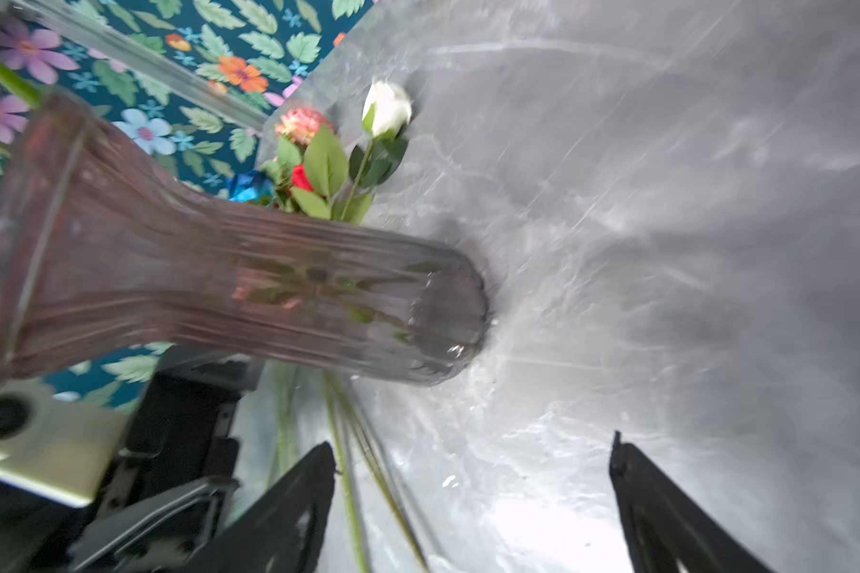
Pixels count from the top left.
With a depth crop keeping only points closer than some threshold, which of the vase seen at 126,259 or the stem seen at 327,390 could be kept while the other is removed? Format: JSON

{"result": "the vase"}

To place a caption next to the white rose seen at 391,98 outside the gap between the white rose seen at 391,98 and the gripper, should it sit to the left or right of the white rose seen at 391,98? Format: JSON

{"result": "left"}

Starting a slow upward pan at the bottom of the picture, which would a viewer see before the other: the stem seen at 327,390 or the vase seen at 126,259? Format: JSON

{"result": "the stem"}

If the white rose seen at 391,98 shifted slightly right in the frame, would the horizontal distance between the white rose seen at 391,98 and the vase seen at 126,259 shrink? Format: JSON

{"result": "no"}

Comparing closeness to the camera, which of these claims is a mistake: the vase seen at 126,259 is nearer or the stem seen at 327,390 is nearer? Format: JSON

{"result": "the stem is nearer"}

Because of the vase seen at 126,259, which side of the frame is the risky lane, right or left? Format: JSON

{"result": "left"}

